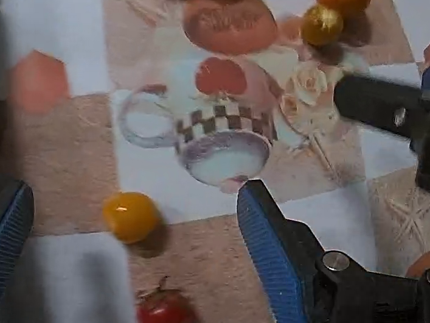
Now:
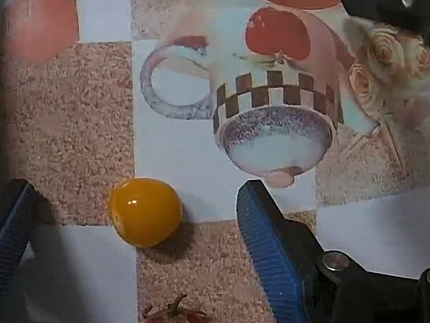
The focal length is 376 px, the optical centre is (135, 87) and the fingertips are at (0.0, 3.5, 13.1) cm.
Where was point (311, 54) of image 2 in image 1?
[248, 90]
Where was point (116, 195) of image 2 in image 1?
[107, 207]
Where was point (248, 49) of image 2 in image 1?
[198, 91]
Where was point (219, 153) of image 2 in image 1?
[182, 170]
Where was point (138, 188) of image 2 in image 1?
[124, 200]
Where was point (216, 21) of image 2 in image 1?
[172, 72]
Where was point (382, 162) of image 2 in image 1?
[314, 167]
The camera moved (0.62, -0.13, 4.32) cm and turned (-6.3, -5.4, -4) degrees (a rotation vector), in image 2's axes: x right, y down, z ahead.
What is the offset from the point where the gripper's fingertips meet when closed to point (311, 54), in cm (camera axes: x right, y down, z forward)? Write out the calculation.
In image 1: (248, 90)
Lens distortion: too large to triangulate
Depth ≈ 13.3 cm
Right of the camera ≈ 6.8 cm
Down from the camera ≈ -1.3 cm
Offset = (right, down, depth) - fingertips = (6.8, -1.3, 13.3) - (0.0, 3.5, 13.1) = (6.8, -4.8, 0.2) cm
Between the fingers? no
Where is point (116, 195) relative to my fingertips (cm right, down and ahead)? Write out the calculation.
In image 1: (107, 207)
Lens distortion: small
Corrected for the turn = (107, 207) rotated by (6.3, 5.4, 4) degrees = (136, 162)
Shift in y = 162 - 195 = -33 px
Pixels from centre = 162 - 87 = 75 px
Depth = (focal length × move down - pixels from centre × move ahead) / shift = (376 × (-0.13) - 75 × 4.32) / (-33) = (-48.88 - 324) / (-33) = -372.88 / (-33) = 11.3 cm
Right of the camera = (x - centre x) × depth / focal length = (116 - 135) × 11.3 / 376 = -0.6 cm
Down from the camera = (y - centre y) × depth / focal length = (195 - 87) × 11.3 / 376 = 3.2 cm
Offset = (right, down, depth) - fingertips = (-0.6, 3.2, 11.3) - (0.0, 3.5, 13.1) = (-0.6, -0.3, -1.8) cm
Between the fingers? yes
